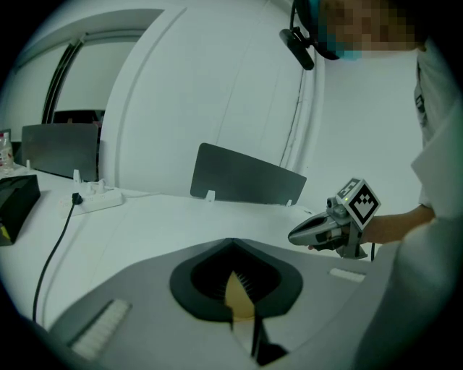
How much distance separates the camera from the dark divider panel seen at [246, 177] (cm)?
Looks like 53.9 centimetres.
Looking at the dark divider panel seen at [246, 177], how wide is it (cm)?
Probably around 24.1 centimetres.
